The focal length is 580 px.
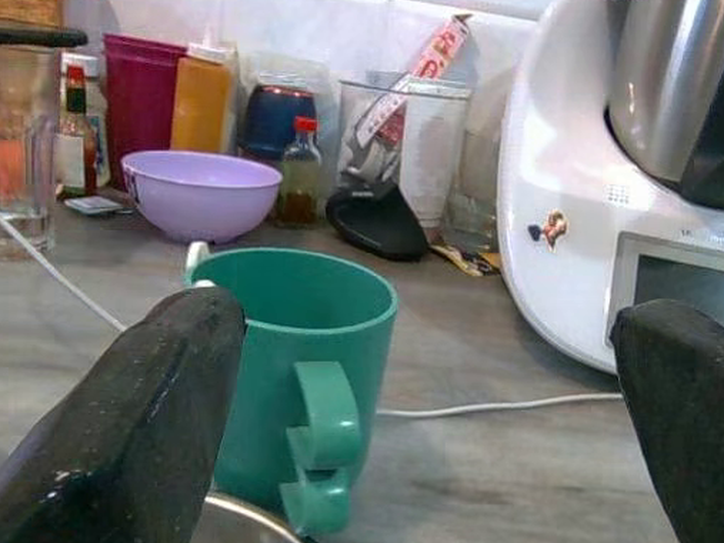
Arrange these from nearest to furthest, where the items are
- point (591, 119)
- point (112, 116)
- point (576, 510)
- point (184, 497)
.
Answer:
1. point (184, 497)
2. point (576, 510)
3. point (591, 119)
4. point (112, 116)

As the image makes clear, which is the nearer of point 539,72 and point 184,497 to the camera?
point 184,497

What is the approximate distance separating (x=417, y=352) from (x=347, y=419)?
0.723ft

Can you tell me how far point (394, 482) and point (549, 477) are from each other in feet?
0.264

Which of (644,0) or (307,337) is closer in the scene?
(307,337)

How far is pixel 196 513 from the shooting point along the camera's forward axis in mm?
81

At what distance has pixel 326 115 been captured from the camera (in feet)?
2.099

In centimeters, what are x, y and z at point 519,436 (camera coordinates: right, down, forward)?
(8.6, 9.0, 31.3)

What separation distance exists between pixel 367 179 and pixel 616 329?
524 mm

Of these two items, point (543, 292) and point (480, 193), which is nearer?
point (543, 292)

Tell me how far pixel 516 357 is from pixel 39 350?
11.95 inches

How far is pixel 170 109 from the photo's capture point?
0.614 metres

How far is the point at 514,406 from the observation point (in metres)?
0.342

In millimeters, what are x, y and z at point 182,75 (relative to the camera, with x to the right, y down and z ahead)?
(-181, -198, 593)

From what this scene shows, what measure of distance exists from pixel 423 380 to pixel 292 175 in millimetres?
328

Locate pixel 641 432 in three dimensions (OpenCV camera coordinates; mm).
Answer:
(47, 27, 95)

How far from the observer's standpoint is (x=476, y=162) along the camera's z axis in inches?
24.47

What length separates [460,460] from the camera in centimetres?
28.7

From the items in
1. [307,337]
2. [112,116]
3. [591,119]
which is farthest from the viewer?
[112,116]

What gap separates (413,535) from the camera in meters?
0.234

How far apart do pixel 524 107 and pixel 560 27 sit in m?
0.085

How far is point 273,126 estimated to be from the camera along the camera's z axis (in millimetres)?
612

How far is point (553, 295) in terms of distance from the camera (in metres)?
0.387
